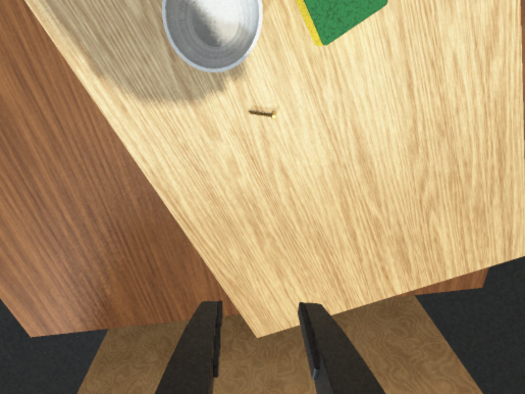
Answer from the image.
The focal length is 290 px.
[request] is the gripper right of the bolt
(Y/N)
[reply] N
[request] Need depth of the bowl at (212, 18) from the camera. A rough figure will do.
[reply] About 28 cm.
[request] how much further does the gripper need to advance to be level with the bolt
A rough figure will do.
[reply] Close to 26 cm.
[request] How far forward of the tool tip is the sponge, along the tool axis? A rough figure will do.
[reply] About 22 cm.
